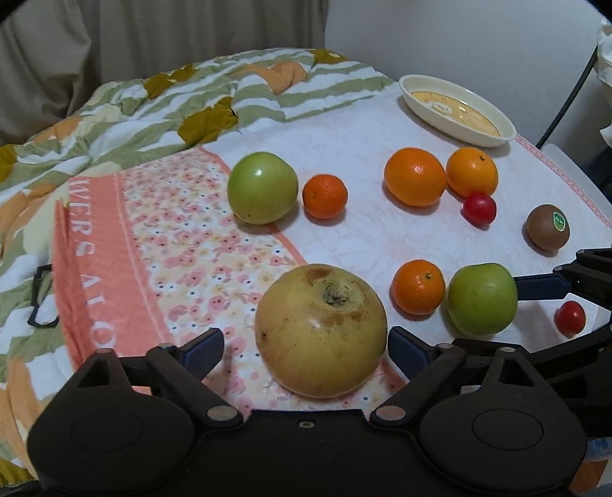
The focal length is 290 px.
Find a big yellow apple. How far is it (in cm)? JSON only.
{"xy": [319, 318], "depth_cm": 11.9}
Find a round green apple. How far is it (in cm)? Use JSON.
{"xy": [262, 185], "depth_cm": 19.3}
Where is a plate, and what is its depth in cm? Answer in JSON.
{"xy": [453, 109], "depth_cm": 37.8}
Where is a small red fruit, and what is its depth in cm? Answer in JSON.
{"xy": [479, 209], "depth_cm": 22.6}
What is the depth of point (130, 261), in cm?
19.9
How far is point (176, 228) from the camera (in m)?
0.219
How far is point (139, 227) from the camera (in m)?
0.219
